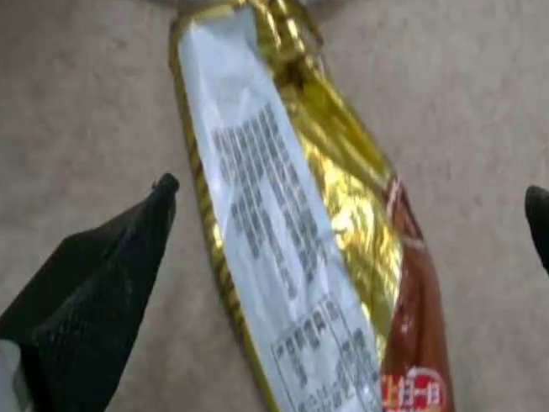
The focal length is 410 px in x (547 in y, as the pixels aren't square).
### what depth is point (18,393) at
65 millimetres

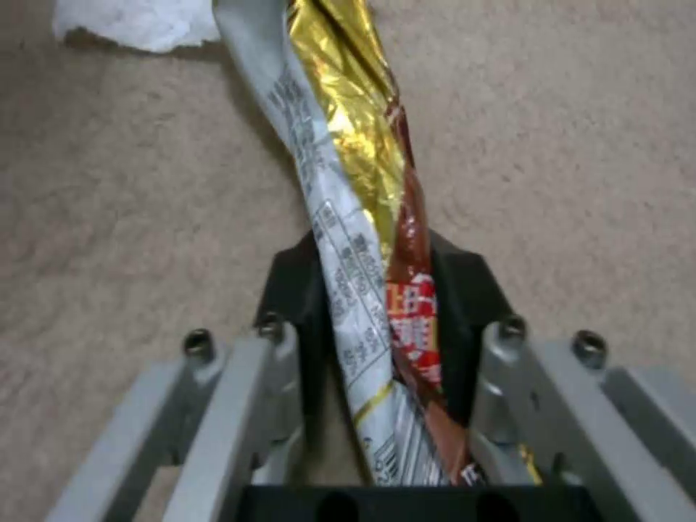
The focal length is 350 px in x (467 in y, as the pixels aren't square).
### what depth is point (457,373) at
93 millimetres

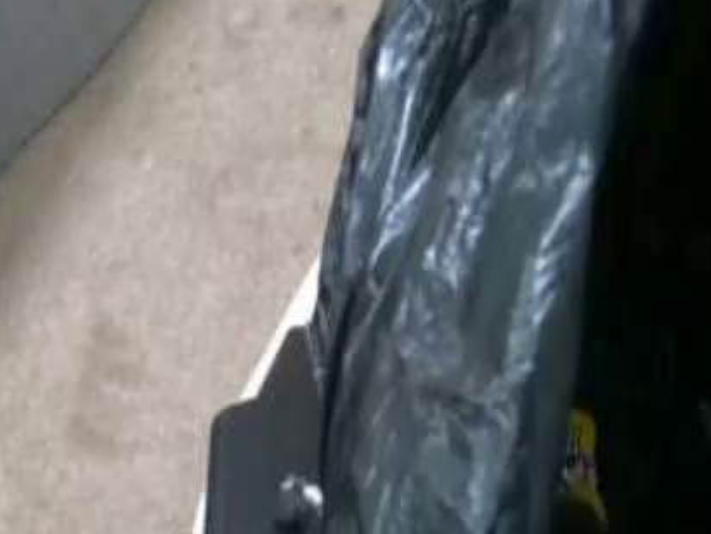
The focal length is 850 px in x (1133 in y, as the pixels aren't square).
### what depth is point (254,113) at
677 millimetres

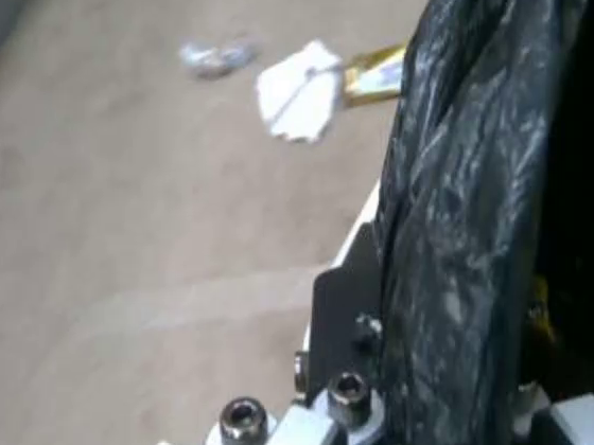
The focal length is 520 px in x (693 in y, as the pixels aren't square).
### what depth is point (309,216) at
609 millimetres

